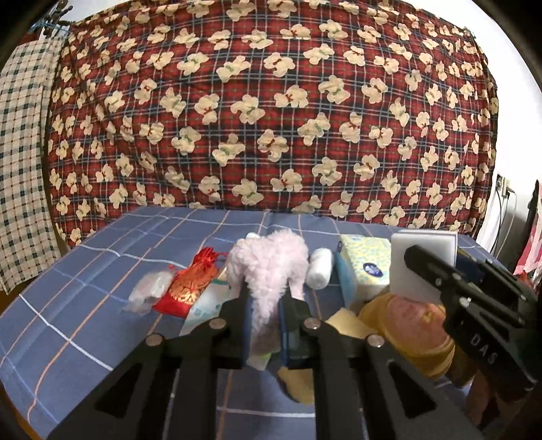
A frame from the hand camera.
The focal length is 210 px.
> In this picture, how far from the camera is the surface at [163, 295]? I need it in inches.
7.7
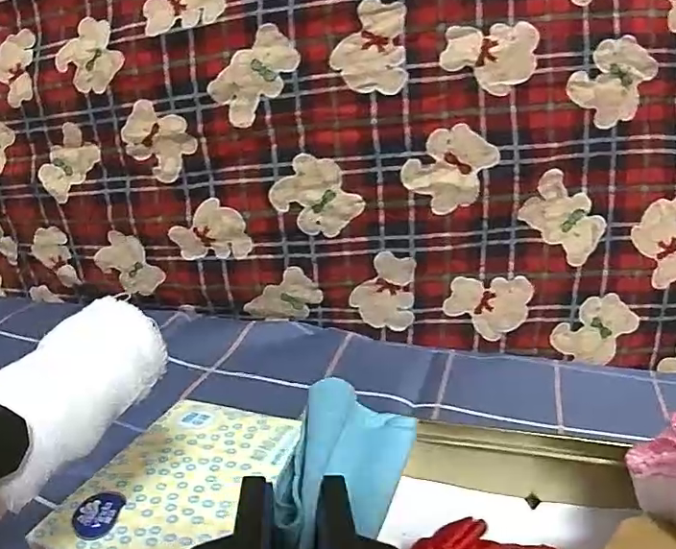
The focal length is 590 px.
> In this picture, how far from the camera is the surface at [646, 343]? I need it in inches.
18.2
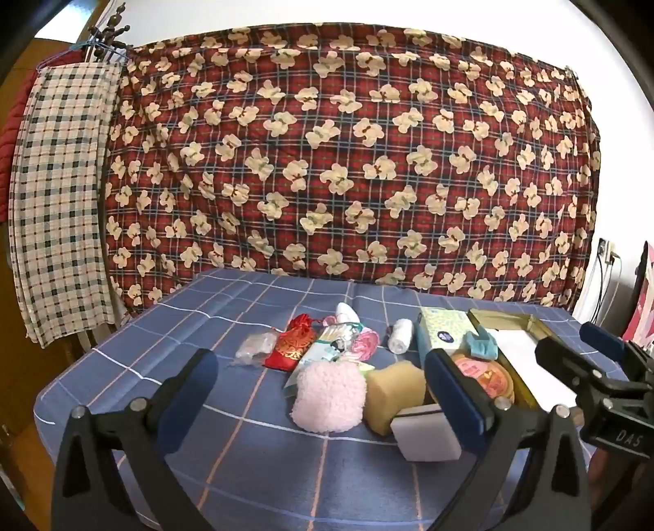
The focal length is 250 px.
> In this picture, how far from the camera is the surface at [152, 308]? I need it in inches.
16.1
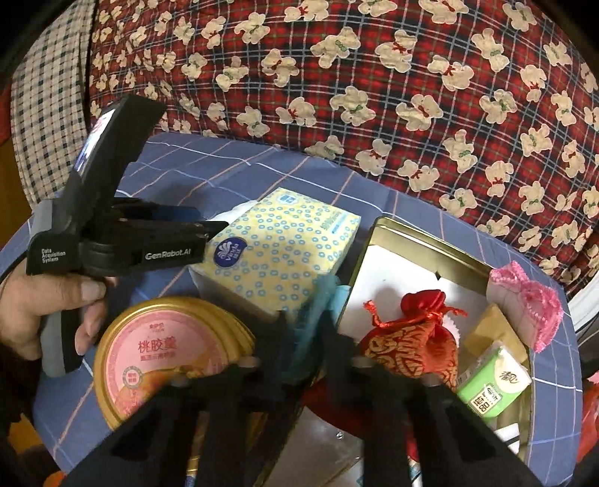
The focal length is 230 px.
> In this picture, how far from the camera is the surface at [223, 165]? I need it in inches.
13.9
